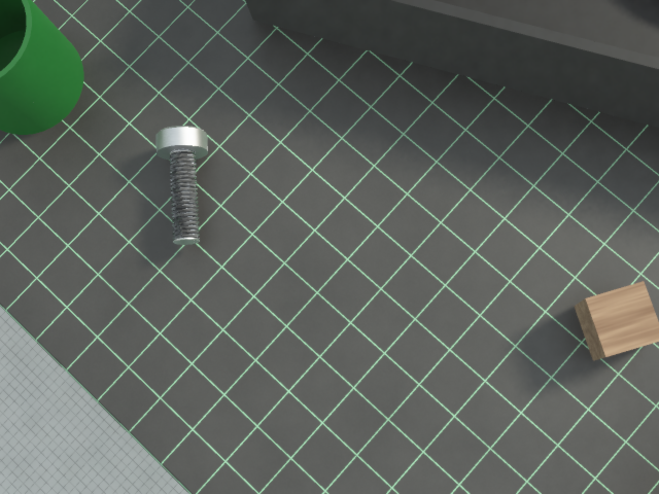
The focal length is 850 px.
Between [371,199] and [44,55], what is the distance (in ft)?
0.67

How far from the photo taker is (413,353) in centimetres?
49.5

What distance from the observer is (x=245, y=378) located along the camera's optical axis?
1.645 ft

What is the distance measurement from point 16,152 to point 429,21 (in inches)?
10.63

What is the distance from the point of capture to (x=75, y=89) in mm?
538

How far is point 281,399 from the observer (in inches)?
19.57

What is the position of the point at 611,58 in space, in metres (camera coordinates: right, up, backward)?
(0.147, 0.099, -0.441)

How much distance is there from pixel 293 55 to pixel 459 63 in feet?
0.34

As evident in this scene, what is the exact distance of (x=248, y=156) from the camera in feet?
1.73

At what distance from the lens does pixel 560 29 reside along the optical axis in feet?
1.71

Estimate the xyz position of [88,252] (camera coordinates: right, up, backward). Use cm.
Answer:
(-14.7, -0.3, -52.5)

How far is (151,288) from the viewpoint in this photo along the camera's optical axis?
0.52 metres

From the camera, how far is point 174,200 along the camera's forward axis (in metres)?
0.51

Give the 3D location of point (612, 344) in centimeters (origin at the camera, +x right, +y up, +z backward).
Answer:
(15.2, -5.2, -45.3)

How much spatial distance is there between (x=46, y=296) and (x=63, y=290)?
0.01 m

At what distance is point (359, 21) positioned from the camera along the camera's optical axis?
496 millimetres

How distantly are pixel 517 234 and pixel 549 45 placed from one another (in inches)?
4.43
